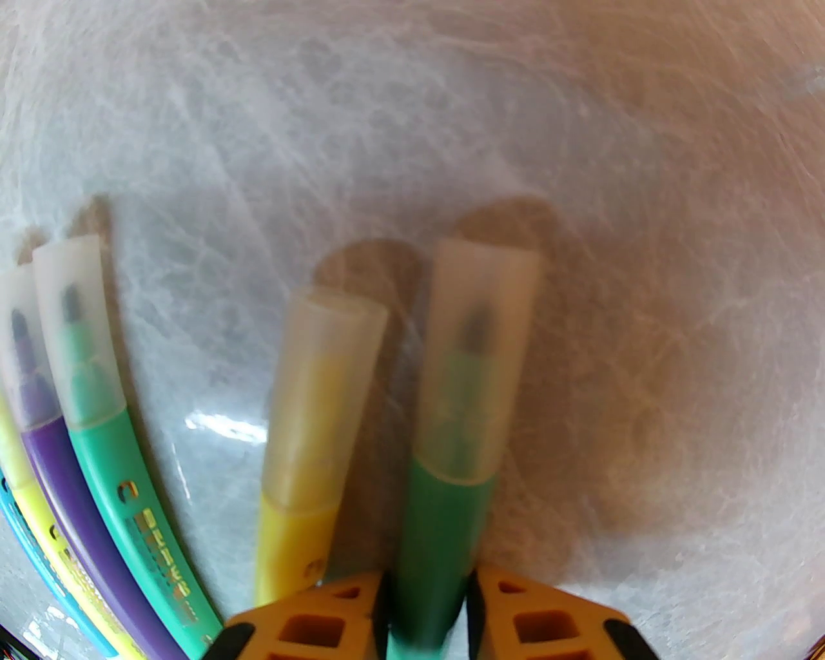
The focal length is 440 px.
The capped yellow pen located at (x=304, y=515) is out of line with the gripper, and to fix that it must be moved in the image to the right.
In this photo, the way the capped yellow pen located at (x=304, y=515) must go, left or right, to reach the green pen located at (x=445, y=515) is right.
